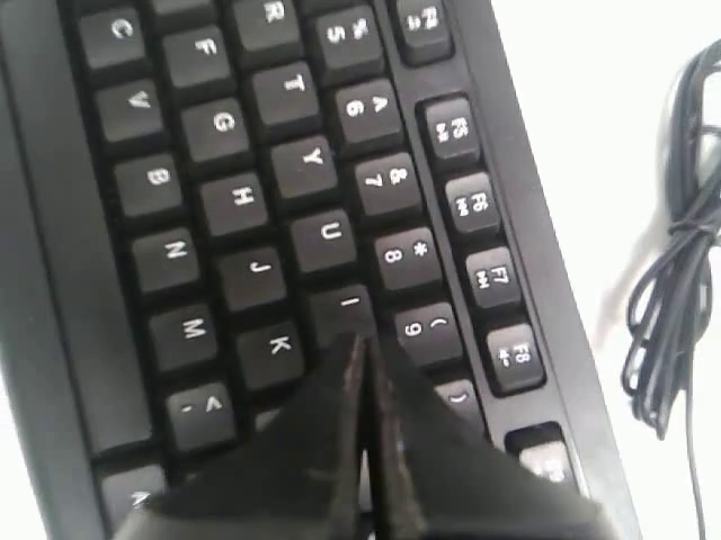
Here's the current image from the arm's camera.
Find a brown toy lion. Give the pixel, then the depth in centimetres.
I'd need a view that shows the brown toy lion, and this one doesn't.

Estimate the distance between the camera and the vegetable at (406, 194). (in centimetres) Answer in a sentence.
This photo doesn't show any vegetable.

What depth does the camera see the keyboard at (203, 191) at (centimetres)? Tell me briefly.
Somewhere near 13.6 centimetres.

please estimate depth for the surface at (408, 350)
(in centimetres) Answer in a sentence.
I'd estimate 13.3 centimetres.

